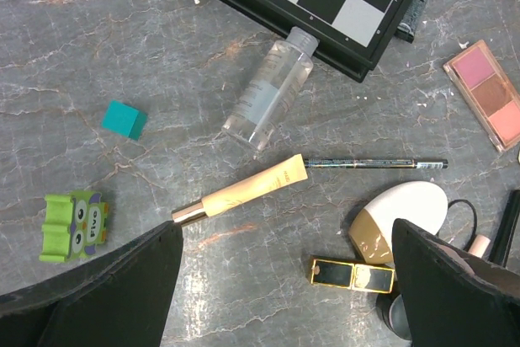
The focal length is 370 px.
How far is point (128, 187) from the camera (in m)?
0.328
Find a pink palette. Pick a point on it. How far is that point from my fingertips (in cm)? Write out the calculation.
Where the fingertips would meet: at (285, 228), depth ≈ 14.9 cm
Pink palette: at (474, 70), depth ≈ 35.7 cm
Ahead = object depth - fingertip depth = 35.7 - 14.9 = 20.8 cm
Right of the fingertips ≈ 18.4 cm
Down from the fingertips ≈ -13.0 cm
Total distance = √(ahead² + right² + down²) = √(20.8² + 18.4² + (-13.0)²) = 30.7 cm
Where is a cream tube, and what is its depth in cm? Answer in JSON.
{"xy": [288, 173], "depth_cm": 32.9}
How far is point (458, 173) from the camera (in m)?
0.360
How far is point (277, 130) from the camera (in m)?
0.344
